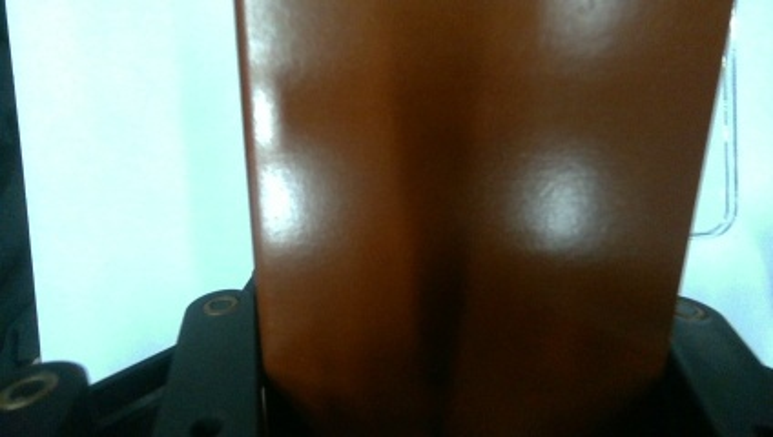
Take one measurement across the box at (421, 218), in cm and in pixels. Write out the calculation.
Real span ~ 6.3 cm
Endpoints: (252, 218), (691, 218)
Span in the image = 691 - 252 = 439 px
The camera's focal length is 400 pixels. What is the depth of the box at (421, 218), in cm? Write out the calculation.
Depth = focal length * real span / span in the image = 400 * 6.3 / 439 = 5.7 cm
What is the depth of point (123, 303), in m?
0.22
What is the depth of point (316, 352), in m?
0.06
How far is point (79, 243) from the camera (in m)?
0.21
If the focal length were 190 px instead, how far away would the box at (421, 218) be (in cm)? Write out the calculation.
Depth = focal length * real span / span in the image = 190 * 6.3 / 439 = 2.7 cm
